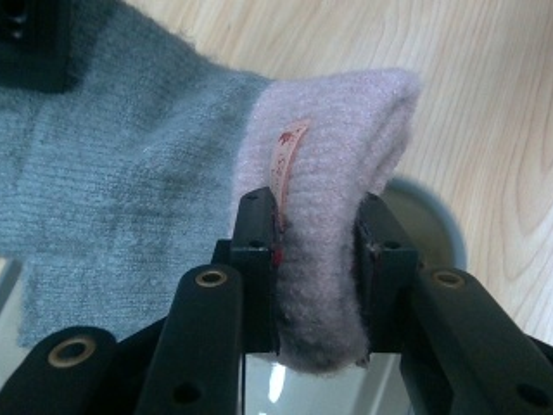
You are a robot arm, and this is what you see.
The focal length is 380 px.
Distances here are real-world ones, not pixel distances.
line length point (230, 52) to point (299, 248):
0.31 m.
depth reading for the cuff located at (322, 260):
0.09 m.
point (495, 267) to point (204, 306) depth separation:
0.15 m.
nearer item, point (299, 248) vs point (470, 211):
Point (299, 248).
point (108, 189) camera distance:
0.15 m.
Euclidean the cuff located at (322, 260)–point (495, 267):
0.17 m.
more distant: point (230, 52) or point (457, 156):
Point (230, 52).
